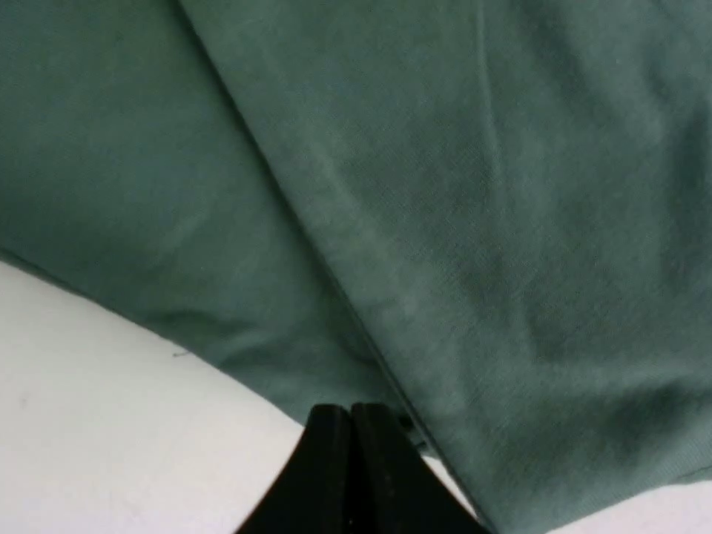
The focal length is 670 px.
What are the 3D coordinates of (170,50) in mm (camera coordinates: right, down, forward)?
(-40, -47, 146)

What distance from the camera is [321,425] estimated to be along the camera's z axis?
0.340ft

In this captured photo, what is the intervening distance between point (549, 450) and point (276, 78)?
0.099 metres

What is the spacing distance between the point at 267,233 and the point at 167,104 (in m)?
0.036

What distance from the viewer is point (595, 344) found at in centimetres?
14.7

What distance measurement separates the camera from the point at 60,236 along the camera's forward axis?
0.501ft

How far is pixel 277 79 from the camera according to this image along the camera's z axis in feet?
0.478

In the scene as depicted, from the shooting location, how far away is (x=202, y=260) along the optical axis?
152mm

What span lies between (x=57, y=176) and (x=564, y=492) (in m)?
0.132

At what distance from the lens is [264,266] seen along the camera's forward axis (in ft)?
0.498

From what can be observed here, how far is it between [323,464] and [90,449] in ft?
0.310

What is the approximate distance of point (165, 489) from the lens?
16.3cm

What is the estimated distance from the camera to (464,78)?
5.68 inches

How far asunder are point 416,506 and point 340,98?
0.303 feet

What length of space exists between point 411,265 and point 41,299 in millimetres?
87

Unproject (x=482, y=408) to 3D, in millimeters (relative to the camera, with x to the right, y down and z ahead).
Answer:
(27, 31, 147)

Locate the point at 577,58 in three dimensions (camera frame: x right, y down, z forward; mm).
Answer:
(45, -43, 141)

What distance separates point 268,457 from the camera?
6.32 inches
